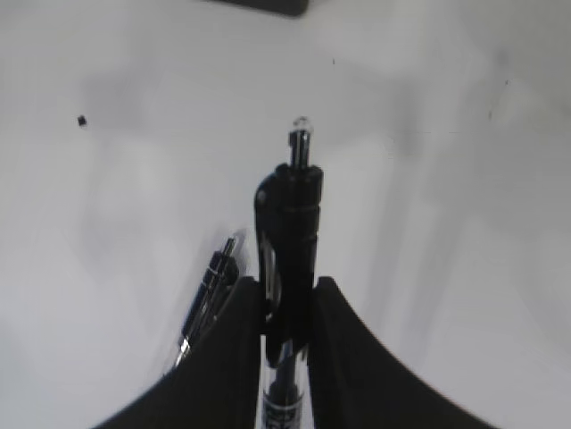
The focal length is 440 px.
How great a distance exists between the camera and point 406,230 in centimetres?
21.6

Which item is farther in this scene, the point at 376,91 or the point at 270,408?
the point at 376,91

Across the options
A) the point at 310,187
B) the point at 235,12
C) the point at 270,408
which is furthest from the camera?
the point at 235,12

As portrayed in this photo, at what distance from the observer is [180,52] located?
21.4 centimetres

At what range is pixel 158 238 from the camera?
0.222 metres

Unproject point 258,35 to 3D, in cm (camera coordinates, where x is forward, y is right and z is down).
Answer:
(21.1, -1.4, -7.8)

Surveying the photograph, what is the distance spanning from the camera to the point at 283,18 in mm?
210

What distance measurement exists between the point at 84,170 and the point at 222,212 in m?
0.073

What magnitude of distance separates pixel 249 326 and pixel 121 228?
15.4 centimetres

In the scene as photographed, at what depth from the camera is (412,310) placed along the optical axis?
21.9 centimetres

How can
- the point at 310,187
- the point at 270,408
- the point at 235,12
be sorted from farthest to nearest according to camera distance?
1. the point at 235,12
2. the point at 270,408
3. the point at 310,187

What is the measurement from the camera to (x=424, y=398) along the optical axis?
0.066 meters

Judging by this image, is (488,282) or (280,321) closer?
(280,321)

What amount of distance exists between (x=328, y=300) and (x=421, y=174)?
0.428ft

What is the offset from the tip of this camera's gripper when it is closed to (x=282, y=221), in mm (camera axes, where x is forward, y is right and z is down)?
(-19, 0, -20)

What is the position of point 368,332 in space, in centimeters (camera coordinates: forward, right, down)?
(8.8, 1.6, 2.7)

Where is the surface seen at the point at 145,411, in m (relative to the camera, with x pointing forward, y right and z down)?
(0.063, -0.020, 0.030)

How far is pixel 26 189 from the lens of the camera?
22.4 centimetres

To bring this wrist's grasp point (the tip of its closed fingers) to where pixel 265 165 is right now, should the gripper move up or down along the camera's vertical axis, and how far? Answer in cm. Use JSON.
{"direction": "up", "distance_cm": 4.1}

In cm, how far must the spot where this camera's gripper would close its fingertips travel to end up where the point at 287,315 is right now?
1.3

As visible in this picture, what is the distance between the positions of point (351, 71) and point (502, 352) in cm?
15.6

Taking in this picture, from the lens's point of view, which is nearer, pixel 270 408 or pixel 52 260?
pixel 270 408

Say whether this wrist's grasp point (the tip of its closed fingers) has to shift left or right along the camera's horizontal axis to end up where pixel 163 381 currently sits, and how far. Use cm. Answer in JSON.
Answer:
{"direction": "left", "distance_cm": 1.9}

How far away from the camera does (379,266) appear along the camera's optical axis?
218 mm

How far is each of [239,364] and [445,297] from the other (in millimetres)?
166

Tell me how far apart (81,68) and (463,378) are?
0.243 metres

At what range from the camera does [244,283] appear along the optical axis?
110 mm
